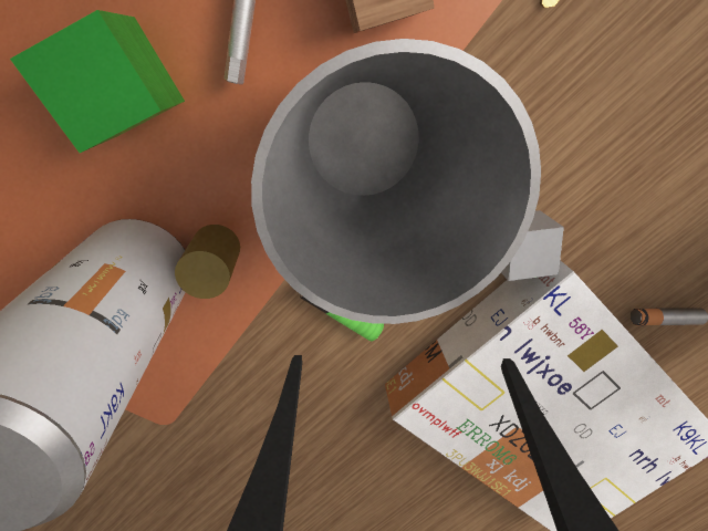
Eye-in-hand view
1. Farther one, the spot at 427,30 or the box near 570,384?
The box near 570,384
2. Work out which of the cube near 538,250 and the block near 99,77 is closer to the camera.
The block
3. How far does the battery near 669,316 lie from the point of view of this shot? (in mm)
276 mm
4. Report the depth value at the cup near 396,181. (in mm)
228 mm
